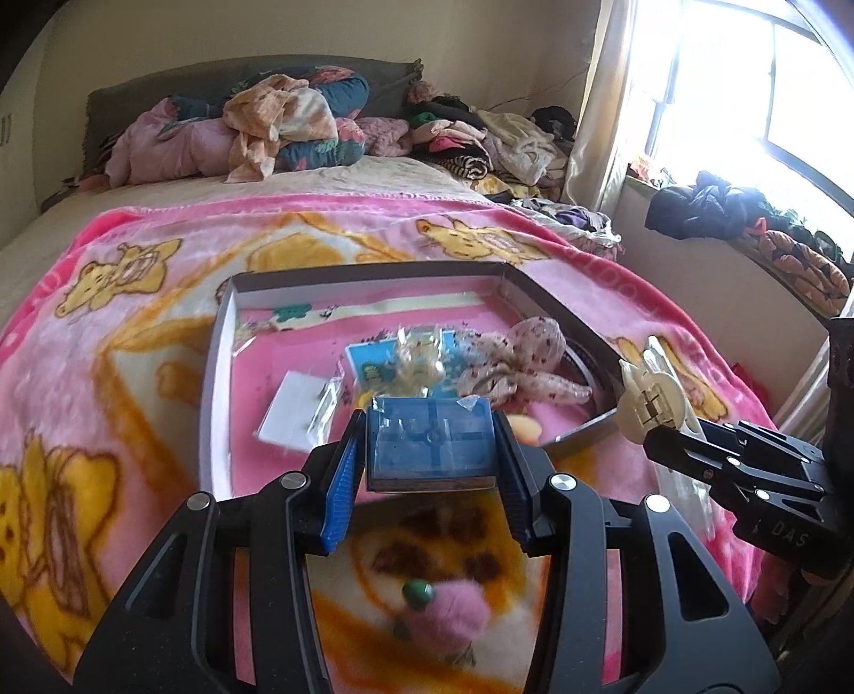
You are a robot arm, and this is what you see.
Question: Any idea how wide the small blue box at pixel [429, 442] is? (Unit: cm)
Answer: around 4.1 cm

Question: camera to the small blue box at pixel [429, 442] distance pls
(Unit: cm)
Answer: around 9.9 cm

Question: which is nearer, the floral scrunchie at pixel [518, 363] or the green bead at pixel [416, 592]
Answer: the green bead

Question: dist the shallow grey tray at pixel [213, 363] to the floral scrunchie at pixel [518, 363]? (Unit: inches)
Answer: around 8.4 in

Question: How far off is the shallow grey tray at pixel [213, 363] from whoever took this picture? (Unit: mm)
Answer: around 179 mm

